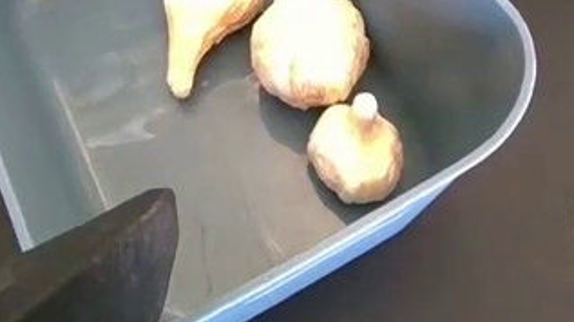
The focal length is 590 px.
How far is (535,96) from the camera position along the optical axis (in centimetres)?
23.1

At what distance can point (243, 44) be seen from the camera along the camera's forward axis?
0.801 feet

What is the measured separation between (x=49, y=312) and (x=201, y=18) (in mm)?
174

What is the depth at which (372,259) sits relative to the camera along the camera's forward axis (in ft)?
0.680

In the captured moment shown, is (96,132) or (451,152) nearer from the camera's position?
(451,152)

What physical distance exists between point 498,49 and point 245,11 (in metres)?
0.112

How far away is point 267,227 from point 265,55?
0.200ft

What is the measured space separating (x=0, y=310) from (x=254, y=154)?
159 mm

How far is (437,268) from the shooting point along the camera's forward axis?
20.5cm

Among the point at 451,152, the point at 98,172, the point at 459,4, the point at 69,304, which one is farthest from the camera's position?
the point at 98,172

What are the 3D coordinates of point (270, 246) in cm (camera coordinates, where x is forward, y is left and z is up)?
(20.7, 0.5, -2.9)

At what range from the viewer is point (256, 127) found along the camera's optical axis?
0.745ft

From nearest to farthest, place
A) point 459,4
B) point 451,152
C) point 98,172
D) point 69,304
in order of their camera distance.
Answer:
1. point 69,304
2. point 459,4
3. point 451,152
4. point 98,172

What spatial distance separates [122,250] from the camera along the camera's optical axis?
0.085 meters

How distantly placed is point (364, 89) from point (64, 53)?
125 mm

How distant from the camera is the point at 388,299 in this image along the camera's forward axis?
0.661 feet

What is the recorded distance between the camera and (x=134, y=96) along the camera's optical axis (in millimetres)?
237

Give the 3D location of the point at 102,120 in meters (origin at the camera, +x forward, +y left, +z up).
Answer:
(0.233, 0.072, 0.016)

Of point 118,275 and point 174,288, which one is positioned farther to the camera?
point 174,288

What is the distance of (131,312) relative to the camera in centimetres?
8.8

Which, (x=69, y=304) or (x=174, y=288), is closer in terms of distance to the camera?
(x=69, y=304)

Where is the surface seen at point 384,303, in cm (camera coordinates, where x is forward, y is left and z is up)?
(20.1, -3.3, -4.8)

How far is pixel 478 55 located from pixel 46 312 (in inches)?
5.26
